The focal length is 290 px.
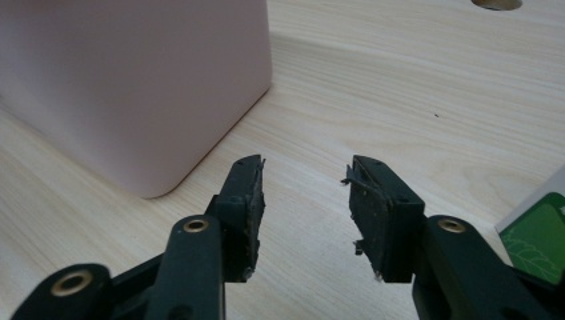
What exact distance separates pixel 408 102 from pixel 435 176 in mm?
71

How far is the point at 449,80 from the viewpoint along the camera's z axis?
237 millimetres

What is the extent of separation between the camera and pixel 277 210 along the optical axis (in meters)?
0.172

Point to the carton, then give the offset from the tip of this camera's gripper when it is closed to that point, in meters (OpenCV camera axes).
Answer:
(537, 240), offset (0.103, 0.029, 0.013)

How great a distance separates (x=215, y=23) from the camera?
6.42 inches

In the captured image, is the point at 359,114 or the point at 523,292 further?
the point at 359,114

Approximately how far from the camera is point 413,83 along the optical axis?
0.780ft

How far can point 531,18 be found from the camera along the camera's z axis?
0.292 meters

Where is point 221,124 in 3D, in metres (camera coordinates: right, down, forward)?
(-0.042, -0.024, 0.203)

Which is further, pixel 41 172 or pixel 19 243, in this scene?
pixel 41 172

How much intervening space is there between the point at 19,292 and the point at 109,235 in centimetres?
4.8

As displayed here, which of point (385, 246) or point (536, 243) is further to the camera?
point (536, 243)

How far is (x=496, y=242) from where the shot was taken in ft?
0.495

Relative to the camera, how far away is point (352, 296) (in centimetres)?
14.0

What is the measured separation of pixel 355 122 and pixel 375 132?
0.055ft

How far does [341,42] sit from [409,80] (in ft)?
0.271

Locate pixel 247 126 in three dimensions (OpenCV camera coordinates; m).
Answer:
(-0.026, -0.025, 0.218)

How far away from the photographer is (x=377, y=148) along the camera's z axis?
196 millimetres
